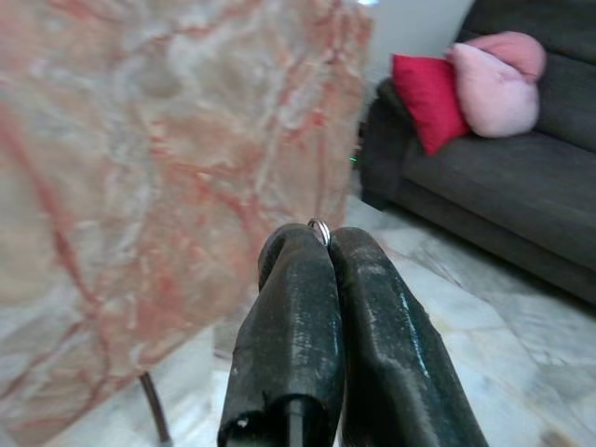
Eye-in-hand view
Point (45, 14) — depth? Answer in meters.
0.372 meters.

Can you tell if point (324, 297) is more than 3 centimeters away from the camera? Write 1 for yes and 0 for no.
1

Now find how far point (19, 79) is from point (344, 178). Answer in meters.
0.756 meters.

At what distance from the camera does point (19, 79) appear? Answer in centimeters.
37.6 centimeters.

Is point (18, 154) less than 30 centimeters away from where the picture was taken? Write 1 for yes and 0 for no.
0

